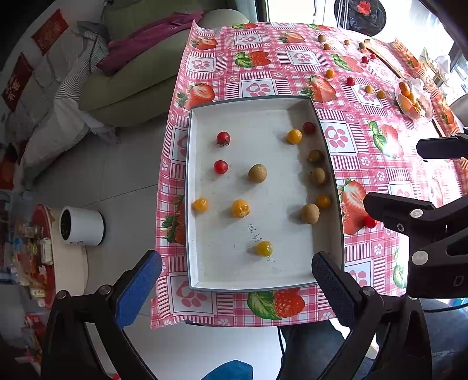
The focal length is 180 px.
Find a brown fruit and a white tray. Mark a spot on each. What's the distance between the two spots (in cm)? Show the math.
Brown fruit: at (311, 212), depth ≈ 22.4 cm
White tray: at (223, 260), depth ≈ 25.1 cm
Offset across the image ≈ 13.7 cm
Depth offset = 25.1 − 22.4 = 2.7 cm
Total distance = √(offset across the image² + depth offset²) = √(13.7² + 2.7²) = 14.0 cm
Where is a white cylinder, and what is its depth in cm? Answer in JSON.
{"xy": [83, 230], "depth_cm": 75.8}
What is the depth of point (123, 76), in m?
0.598
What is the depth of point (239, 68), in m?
0.335
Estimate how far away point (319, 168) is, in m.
0.237
